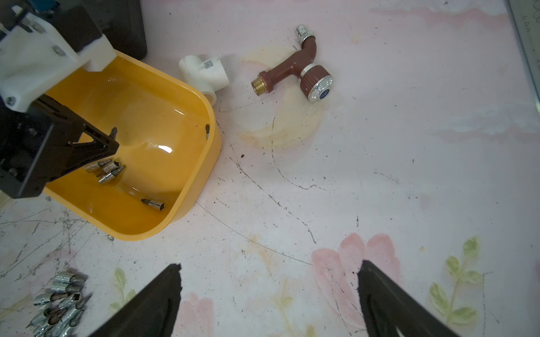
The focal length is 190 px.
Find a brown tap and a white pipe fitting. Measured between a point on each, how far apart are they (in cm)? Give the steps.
Brown tap: at (299, 66), depth: about 25.0 cm
White pipe fitting: at (205, 75), depth: about 24.4 cm
Difference across the image: about 12.3 cm
Depth difference = 25.0 - 24.4 = 0.6 cm
Total distance = sqrt(difference across the image^2 + depth difference^2) = sqrt(12.3^2 + 0.6^2) = 12.3 cm
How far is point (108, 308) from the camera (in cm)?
23.6
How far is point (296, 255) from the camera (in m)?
0.234
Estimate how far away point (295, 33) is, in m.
0.287
